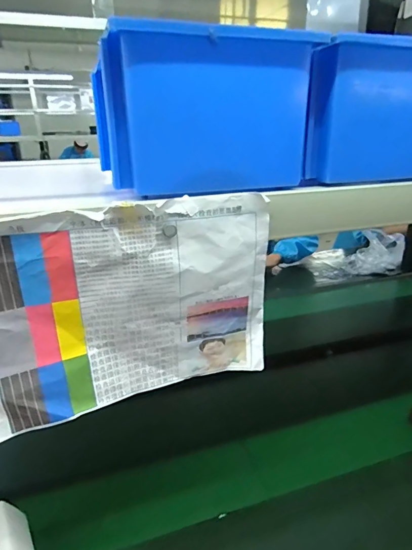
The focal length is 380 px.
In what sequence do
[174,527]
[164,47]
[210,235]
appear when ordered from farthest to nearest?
[174,527] > [210,235] > [164,47]

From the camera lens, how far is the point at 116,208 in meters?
0.34

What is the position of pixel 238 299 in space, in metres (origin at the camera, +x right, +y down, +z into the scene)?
(0.036, 0.028, 0.426)

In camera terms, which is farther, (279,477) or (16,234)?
(279,477)

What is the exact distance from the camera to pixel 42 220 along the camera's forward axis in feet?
1.07

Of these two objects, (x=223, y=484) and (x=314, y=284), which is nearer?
(x=223, y=484)

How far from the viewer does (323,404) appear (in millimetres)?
818

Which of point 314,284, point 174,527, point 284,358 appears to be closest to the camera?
point 174,527

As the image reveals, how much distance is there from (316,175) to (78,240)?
0.881 ft

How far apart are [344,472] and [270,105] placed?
0.58 m

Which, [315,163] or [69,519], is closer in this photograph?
[315,163]

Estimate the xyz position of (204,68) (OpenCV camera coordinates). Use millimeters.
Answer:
(-1, -192, 350)

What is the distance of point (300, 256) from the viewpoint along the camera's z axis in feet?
5.18

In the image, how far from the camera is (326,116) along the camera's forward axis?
1.314 feet

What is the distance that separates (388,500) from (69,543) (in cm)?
48.7

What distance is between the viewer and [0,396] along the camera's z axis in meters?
0.35

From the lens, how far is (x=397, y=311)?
1.74 metres

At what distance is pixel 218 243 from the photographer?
0.39 metres

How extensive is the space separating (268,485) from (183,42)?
2.036 ft

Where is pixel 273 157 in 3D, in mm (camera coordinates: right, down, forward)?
(75, -132, 421)

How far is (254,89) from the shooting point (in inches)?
14.83

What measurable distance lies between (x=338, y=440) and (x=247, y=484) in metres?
0.19

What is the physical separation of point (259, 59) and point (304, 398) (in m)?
0.70
